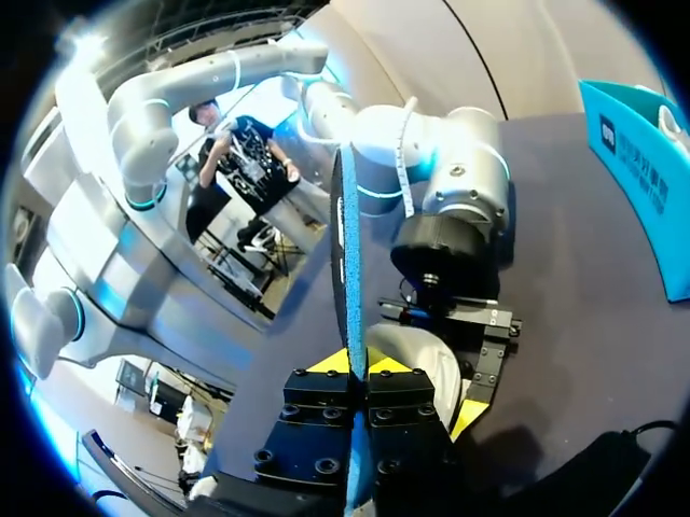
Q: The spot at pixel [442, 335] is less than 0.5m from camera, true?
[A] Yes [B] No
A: [A] Yes
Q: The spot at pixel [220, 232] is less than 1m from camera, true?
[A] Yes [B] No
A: [B] No
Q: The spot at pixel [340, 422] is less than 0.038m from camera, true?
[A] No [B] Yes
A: [A] No
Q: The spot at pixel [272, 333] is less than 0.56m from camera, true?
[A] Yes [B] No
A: [A] Yes
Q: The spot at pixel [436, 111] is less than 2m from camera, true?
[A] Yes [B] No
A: [A] Yes
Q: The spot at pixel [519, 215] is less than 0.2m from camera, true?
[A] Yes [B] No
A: [B] No
